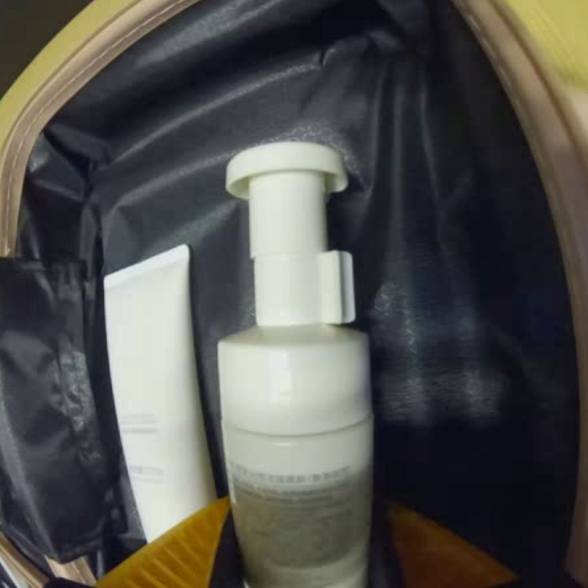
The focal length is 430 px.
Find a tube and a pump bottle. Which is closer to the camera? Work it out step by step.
Tube: pixel (156, 382), depth ~ 19.7 cm
Pump bottle: pixel (295, 410), depth ~ 10.2 cm
Depths: 10.2 < 19.7
Answer: pump bottle
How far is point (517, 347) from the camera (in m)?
0.131
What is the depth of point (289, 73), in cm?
16.8
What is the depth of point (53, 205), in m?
0.228
